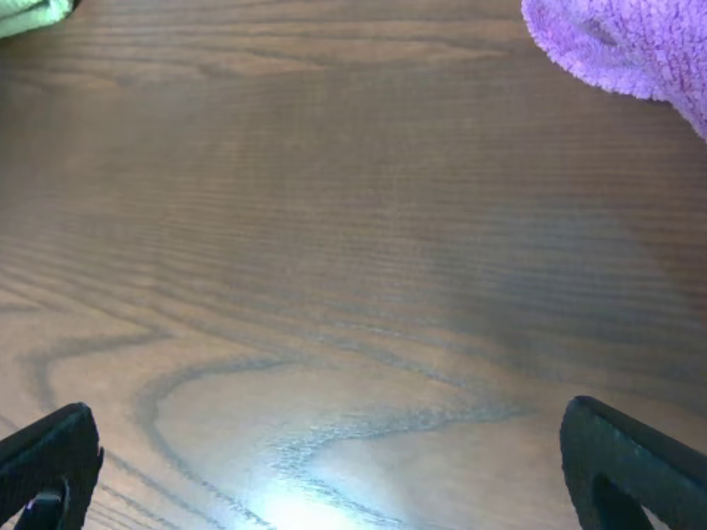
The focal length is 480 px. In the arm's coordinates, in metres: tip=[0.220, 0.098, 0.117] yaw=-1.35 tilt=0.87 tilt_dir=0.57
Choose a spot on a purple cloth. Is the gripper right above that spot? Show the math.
Purple cloth: at (698, 53)
Spot straight below the gripper: (431, 444)
Error right in the picture ≈ 0.106 m
Error up in the picture ≈ 0.118 m
Picture right, in the arm's axes = (cos(yaw), sin(yaw)) = (cos(-1.35), sin(-1.35)) = (0.219, -0.976)
Picture up, in the arm's axes = (-sin(yaw), cos(yaw)) = (0.976, 0.219)
Move = error right · picture right + error up · picture up = 0.106 · (0.219, -0.976) + 0.118 · (0.976, 0.219) = (0.138, -0.078) m
Target = tip + move = (0.220, 0.098) + (0.138, -0.078) = (0.358, 0.020) m
Length of the move = √(0.138² + (-0.078)²) = 0.159 m
Lined up (within 0.02 m)? 0.159 ≥ 0.02, so no
